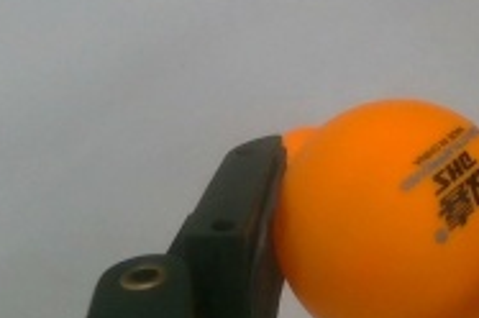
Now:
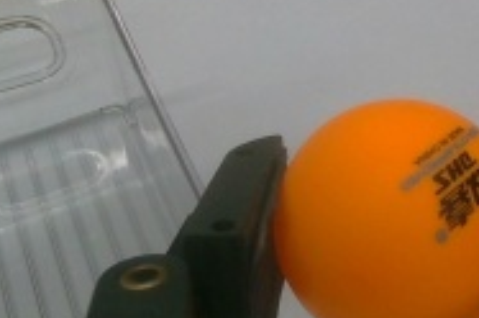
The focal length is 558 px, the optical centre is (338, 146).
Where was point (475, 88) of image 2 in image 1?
[106, 83]
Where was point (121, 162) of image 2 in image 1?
out of view
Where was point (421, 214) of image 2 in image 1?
moved
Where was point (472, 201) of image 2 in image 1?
on the gripper
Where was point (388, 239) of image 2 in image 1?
moved
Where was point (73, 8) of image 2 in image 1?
out of view
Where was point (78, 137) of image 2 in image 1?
out of view
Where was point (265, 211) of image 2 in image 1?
on the gripper
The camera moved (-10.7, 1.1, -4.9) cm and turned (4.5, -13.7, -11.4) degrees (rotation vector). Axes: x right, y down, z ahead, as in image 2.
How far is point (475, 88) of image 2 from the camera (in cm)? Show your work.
Same point in image 1: (106, 83)
Lens distortion: small
Without the rotation = (106, 83) rotated by (-4.5, 13.7, 11.4) degrees = (263, 101)
Parallax in x = 263 - 475 = -212 px
Pixels from centre = 263 - 338 = -75 px
Depth = (focal length * move right - pixels from centre * move ahead) / parallax = (558 * (-10.7) - (-75) * (-4.9)) / (-212) = (-5970.6 - 367.5) / (-212) = -6338.1 / (-212) = 29.9 cm
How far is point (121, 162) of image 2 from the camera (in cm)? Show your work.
Same point in image 1: out of view, so can't triangulate
Estimated depth ~ 24.5 cm
